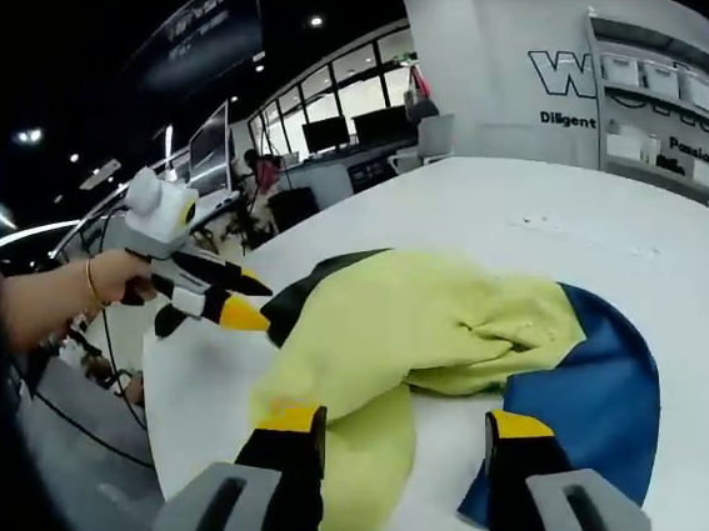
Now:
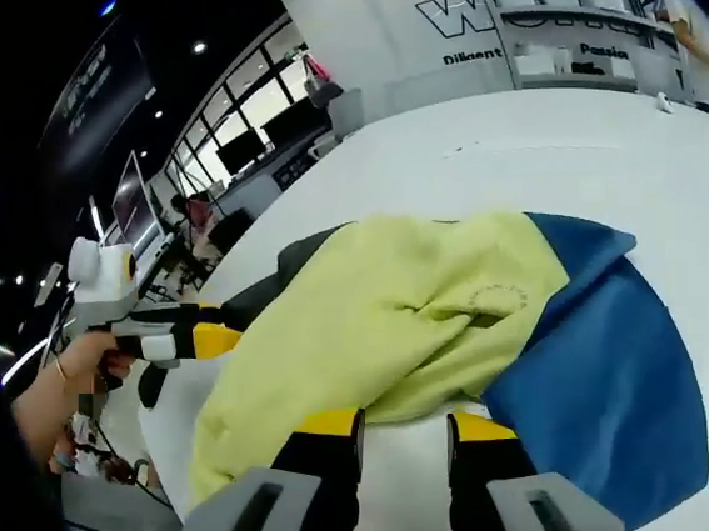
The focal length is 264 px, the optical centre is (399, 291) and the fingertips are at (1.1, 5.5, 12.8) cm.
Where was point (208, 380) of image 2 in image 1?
[226, 343]
